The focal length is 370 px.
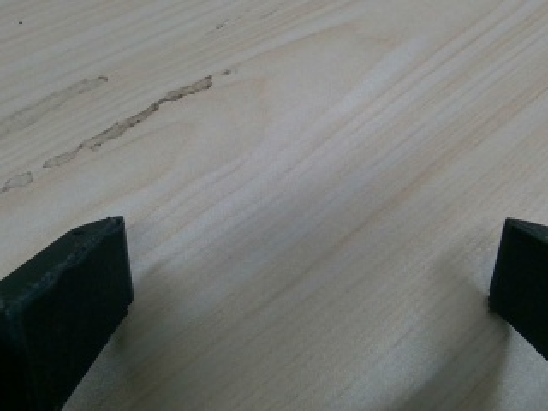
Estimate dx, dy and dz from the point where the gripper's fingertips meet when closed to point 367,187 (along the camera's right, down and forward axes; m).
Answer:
(0.018, -0.013, 0.002)

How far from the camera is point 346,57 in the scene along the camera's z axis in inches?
5.51

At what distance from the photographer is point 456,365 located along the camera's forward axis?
0.307ft

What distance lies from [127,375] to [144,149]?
6.8 centimetres

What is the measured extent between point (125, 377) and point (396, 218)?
0.09m

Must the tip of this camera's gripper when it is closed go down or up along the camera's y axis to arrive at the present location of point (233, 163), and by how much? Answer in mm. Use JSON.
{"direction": "up", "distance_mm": 21}

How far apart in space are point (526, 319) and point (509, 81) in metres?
0.10

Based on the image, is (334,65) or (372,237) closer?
(372,237)

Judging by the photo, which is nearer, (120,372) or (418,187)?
(120,372)

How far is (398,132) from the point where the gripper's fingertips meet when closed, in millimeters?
46

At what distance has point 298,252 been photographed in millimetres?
107

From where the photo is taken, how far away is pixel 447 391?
3.59 inches

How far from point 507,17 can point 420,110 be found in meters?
0.07

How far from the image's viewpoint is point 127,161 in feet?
0.39

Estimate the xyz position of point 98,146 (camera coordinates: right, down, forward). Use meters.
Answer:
(-0.058, -0.019, 0.123)

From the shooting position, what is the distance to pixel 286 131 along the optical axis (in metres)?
0.12

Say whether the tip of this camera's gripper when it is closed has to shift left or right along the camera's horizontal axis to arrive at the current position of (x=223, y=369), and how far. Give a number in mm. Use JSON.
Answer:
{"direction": "left", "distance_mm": 23}

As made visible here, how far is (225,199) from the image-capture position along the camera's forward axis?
114 mm

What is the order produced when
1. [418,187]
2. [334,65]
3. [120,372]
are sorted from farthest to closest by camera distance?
[334,65], [418,187], [120,372]

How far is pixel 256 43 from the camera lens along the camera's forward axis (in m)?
0.14

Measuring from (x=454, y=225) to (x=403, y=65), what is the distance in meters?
0.07

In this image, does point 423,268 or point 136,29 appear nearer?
point 423,268

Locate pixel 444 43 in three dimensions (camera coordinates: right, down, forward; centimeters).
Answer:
(6.6, -6.3, 14.3)

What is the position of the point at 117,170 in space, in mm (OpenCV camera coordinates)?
(-50, -11, 119)

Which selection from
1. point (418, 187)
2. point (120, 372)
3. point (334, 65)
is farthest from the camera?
point (334, 65)

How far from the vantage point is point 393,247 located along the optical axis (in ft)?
0.35

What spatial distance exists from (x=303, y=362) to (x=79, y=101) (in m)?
0.11
